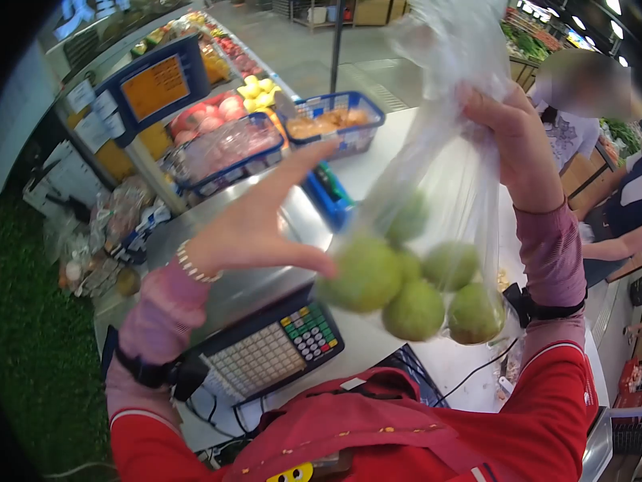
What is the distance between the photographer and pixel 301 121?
67.9 cm

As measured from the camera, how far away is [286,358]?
0.42 m

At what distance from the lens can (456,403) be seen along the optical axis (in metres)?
0.42

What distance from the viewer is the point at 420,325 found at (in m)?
0.23

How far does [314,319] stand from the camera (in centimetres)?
42.5

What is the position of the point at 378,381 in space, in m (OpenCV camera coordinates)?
(0.103, 0.266, 0.404)

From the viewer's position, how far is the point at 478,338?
21.7 cm

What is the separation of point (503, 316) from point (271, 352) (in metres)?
0.37

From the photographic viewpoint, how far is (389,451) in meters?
0.15

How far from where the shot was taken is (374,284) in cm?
22.3

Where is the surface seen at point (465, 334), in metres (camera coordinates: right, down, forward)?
(0.158, 0.104, 0.226)

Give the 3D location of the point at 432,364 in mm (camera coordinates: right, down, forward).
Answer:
(255, 288, 481)

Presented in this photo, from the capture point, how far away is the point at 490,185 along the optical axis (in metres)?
0.18
